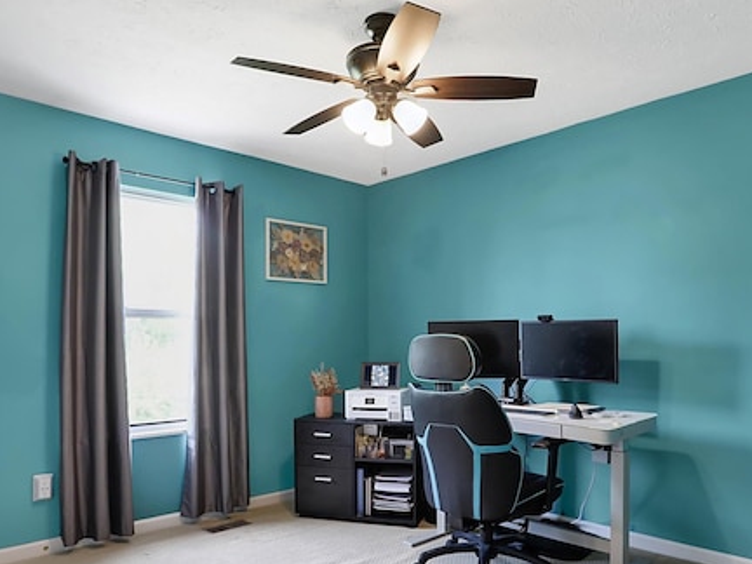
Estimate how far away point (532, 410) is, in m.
3.146
